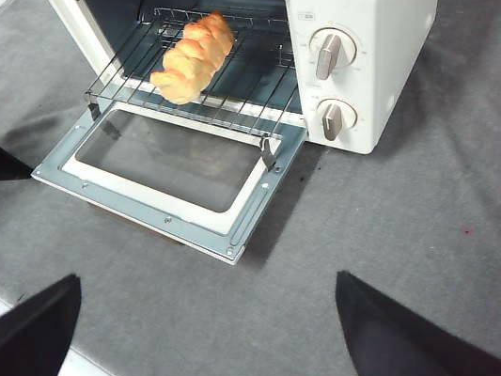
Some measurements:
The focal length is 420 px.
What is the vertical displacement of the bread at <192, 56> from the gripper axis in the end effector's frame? up: 3.8 centimeters
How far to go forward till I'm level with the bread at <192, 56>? 34.0 centimeters
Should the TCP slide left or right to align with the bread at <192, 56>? left
